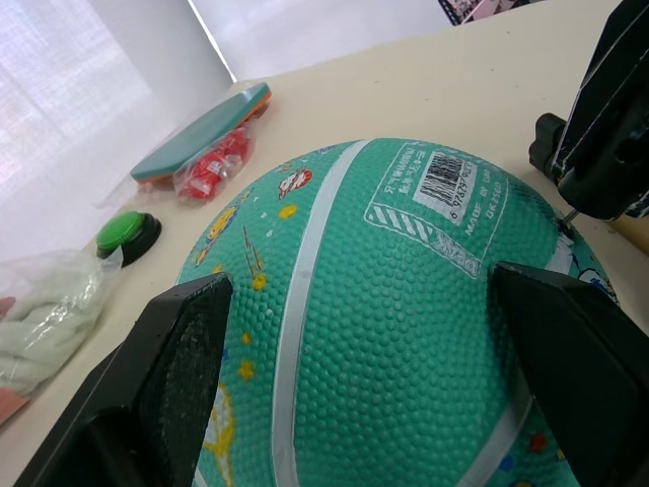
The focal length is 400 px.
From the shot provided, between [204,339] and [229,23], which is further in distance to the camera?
[229,23]

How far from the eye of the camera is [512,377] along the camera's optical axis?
0.293 feet

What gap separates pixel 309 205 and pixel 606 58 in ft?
0.242

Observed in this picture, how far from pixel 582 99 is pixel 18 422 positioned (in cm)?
46.8

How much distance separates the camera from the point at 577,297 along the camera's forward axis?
0.071 m

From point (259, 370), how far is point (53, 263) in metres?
0.457

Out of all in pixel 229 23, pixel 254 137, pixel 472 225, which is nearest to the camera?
pixel 472 225

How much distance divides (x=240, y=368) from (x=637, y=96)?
10.5 cm

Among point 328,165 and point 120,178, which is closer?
point 328,165

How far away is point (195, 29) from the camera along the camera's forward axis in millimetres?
907

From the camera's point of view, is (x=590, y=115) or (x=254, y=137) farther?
(x=254, y=137)

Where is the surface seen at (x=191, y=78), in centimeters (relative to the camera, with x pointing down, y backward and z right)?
(-36.9, -89.6, -30.2)

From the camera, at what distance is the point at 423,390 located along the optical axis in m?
0.084

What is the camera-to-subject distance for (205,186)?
0.512 m

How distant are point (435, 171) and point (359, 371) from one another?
0.061 m

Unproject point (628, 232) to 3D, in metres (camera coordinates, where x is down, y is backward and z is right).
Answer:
(-0.005, -0.232, 0.179)

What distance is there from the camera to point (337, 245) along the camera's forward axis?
9.7 centimetres

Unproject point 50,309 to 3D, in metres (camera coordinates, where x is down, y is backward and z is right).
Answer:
(0.067, -0.385, -0.269)

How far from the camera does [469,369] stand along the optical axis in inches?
3.44

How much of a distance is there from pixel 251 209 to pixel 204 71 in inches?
36.51

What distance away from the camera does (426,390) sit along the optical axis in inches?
3.30

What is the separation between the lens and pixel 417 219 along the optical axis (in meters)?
0.101

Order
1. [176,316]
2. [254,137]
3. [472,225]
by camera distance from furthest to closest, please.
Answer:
[254,137] → [472,225] → [176,316]
